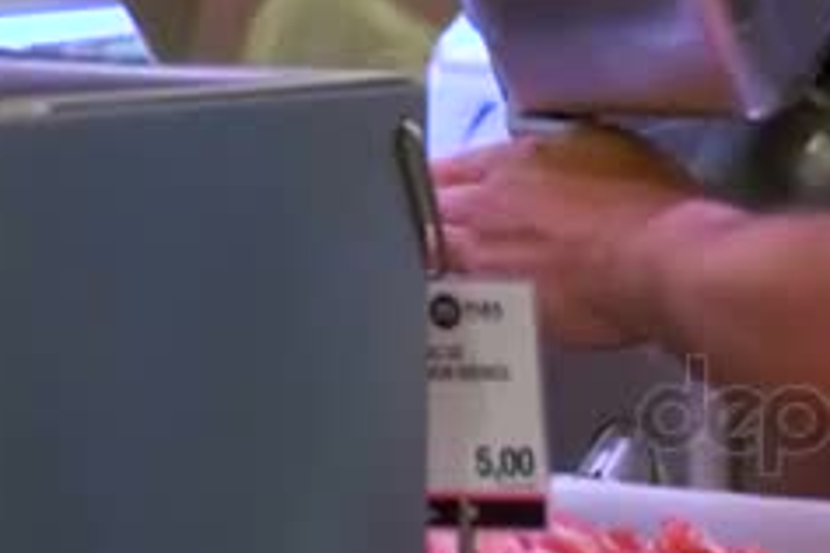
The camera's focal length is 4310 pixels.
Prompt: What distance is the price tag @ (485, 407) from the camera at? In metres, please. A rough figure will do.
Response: Looks like 1.65 m.

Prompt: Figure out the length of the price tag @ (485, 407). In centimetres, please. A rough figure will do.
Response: close to 9 cm

